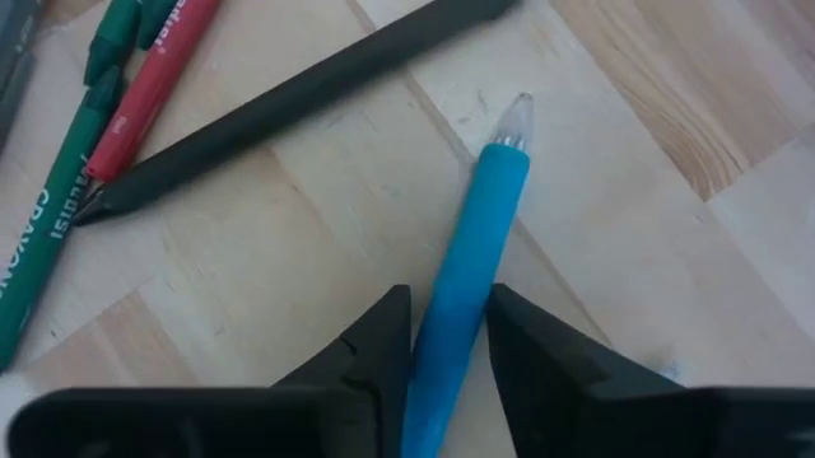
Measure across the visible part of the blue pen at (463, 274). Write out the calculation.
True span ≈ 1.2 cm
Opposite edges: (439, 267), (492, 283)
Span in the image = √((492 - 439)² + (283 - 267)²) = 55 px
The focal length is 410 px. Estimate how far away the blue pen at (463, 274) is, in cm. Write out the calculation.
Depth = focal length · true span / span in the image = 410 · 1.2 / 55 = 8.9 cm
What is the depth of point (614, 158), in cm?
9.9
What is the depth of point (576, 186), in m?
0.099
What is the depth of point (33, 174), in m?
0.097
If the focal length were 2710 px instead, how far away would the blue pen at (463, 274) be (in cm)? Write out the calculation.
Depth = focal length · true span / span in the image = 2710 · 1.2 / 55 = 59.1 cm
